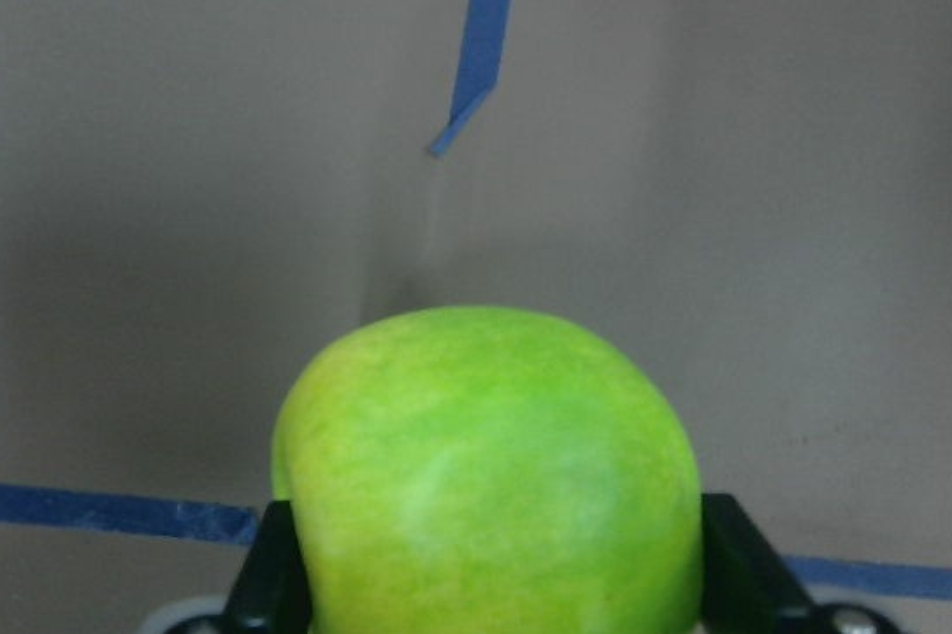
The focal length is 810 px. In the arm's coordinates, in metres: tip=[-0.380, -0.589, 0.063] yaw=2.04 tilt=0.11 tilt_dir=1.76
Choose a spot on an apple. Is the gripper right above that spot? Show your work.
Apple: pixel (487, 489)
Where the gripper would land: (498, 529)
Offset right in the picture ≈ -0.005 m
Offset up in the picture ≈ 0.017 m
Picture right, in the arm's axes = (cos(yaw), sin(yaw)) = (cos(2.04), sin(2.04)) = (-0.452, 0.892)
Picture up, in the arm's axes = (-sin(yaw), cos(yaw)) = (-0.892, -0.452)
Move = offset right × picture right + offset up × picture up = -0.005 × (-0.452, 0.892) + 0.017 × (-0.892, -0.452) = (-0.013, -0.012) m
New position = tip + move = (-0.380, -0.589) + (-0.013, -0.012) = (-0.393, -0.601) m
Distance to move = √((-0.013)² + (-0.012)²) = 0.018 m
Lined up (within 0.02 m)? 0.018 < 0.02, so yes
